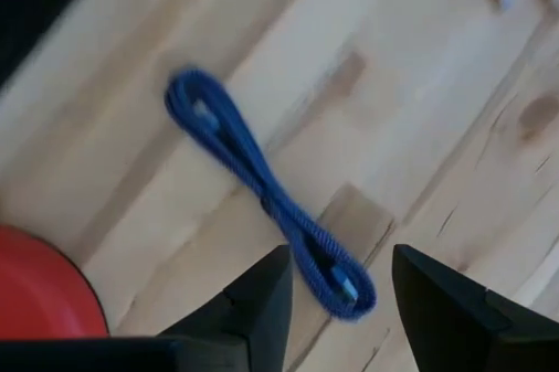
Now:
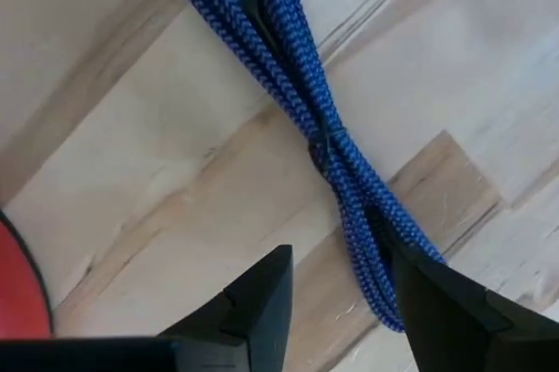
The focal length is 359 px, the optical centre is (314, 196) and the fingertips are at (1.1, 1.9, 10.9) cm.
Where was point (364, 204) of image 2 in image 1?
[303, 237]
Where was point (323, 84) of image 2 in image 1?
[263, 164]
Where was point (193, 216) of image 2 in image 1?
[196, 257]
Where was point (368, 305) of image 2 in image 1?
[321, 305]
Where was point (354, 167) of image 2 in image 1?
[290, 211]
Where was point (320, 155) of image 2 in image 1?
[268, 207]
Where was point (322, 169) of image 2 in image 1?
[272, 217]
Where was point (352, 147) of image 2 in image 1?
[288, 201]
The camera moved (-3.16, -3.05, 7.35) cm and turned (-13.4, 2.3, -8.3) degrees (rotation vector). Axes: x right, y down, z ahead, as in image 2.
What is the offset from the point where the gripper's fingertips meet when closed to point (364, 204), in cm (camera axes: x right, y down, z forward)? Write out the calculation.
In image 1: (303, 237)
Lens distortion: small
Without the rotation = (303, 237) rotated by (13.4, -2.3, 8.3) degrees = (289, 150)
Disparity in x = 289 − 364 = -75 px
Pixels from centre = 289 − 314 = -25 px
Depth = (focal length × move right − pixels from centre × move ahead) / disparity = (359 × (-3.16) − (-25) × 7.35) / (-75) = (-1134.44 − (-183.75)) / (-75) = -950.69 / (-75) = 12.7 cm
Right of the camera = (x − centre x) × depth / focal length = (364 − 314) × 12.7 / 359 = 1.8 cm
Down from the camera = (y − centre y) × depth / focal length = (204 − 196) × 12.7 / 359 = 0.3 cm
From the fingertips = (right, down, depth) − fingertips = (1.8, 0.3, 12.7) − (1.1, 1.9, 10.9) = (0.7, -1.6, 1.8) cm
Between the fingers? no
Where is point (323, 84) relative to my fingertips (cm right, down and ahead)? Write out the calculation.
In image 1: (263, 164)
Lens distortion: small
Without the rotation = (263, 164) rotated by (13.4, -2.3, 8.3) degrees = (257, 67)
Disparity in x = 257 − 323 = -66 px
Pixels from centre = 257 − 314 = -57 px
Depth = (focal length × move right − pixels from centre × move ahead) / disparity = (359 × (-3.16) − (-57) × 7.35) / (-66) = (-1134.44 − (-418.95)) / (-66) = -715.49 / (-66) = 10.8 cm
Right of the camera = (x − centre x) × depth / focal length = (323 − 314) × 10.8 / 359 = 0.3 cm
Down from the camera = (y − centre y) × depth / focal length = (84 − 196) × 10.8 / 359 = -3.4 cm
From the fingertips = (right, down, depth) − fingertips = (0.3, -3.4, 10.8) − (1.1, 1.9, 10.9) = (-0.8, -5.3, -0.1) cm
Between the fingers? no
